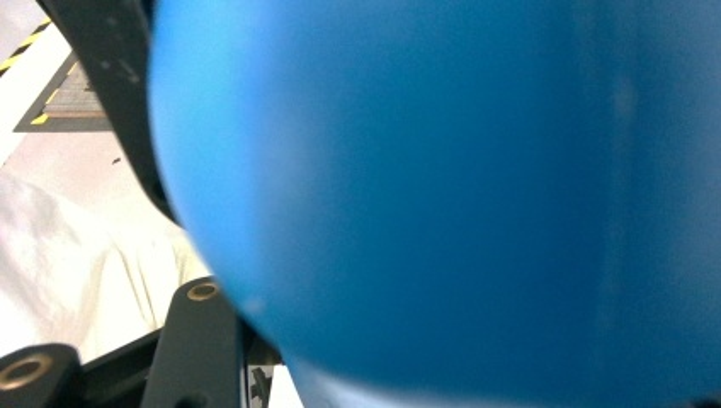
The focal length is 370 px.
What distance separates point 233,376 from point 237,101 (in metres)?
0.044

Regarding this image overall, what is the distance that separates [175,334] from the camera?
6.8 cm

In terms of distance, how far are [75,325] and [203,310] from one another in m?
0.333

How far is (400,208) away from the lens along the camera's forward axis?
53 millimetres

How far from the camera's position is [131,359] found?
0.072 m

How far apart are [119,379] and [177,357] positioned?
1.8cm

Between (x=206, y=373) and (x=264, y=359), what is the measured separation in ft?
0.057

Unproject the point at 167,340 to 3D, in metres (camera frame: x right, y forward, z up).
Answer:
(-0.035, 0.067, -0.025)

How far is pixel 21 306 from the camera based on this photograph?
0.291 metres

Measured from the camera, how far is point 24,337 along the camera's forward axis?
0.923ft

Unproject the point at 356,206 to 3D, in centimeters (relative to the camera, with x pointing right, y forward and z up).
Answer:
(-0.1, 5.4, 0.0)

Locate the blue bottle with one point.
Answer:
(442,196)

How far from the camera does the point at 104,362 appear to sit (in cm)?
7.1

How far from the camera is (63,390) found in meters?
0.060

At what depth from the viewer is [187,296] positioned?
80 mm
